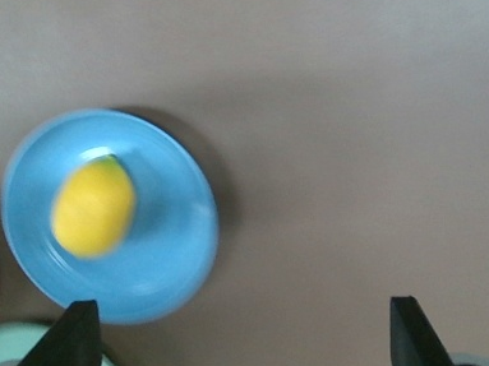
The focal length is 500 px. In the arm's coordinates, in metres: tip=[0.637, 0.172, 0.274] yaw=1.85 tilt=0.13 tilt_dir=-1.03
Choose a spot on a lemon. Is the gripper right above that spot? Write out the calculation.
Lemon: pixel (95, 200)
Going straight down, the gripper lands at: (304, 145)
Offset right in the image ≈ -0.171 m
Offset up in the image ≈ -0.039 m
Image right, in the arm's axes = (cos(yaw), sin(yaw)) = (cos(1.85), sin(1.85)) = (-0.276, 0.961)
Image up, in the arm's axes = (-sin(yaw), cos(yaw)) = (-0.961, -0.276)
Move = offset right * image right + offset up * image up = -0.171 * (-0.276, 0.961) + (-0.039) * (-0.961, -0.276) = (0.085, -0.154) m
Goal = tip + move = (0.637, 0.172) + (0.085, -0.154) = (0.722, 0.018) m
Distance to move = sqrt(0.085^2 + (-0.154)^2) = 0.176 m
Lined up (within 0.02 m)? 0.176 >= 0.02, so no
